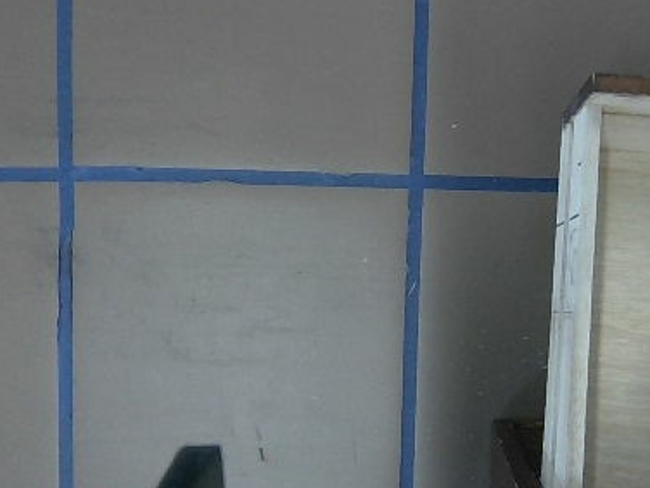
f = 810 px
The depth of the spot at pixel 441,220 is 547 mm.
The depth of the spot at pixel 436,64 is 541 mm.
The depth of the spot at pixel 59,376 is 579 mm.
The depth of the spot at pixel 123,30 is 561 mm.
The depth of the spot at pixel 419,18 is 540 mm.
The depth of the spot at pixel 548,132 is 536 mm.
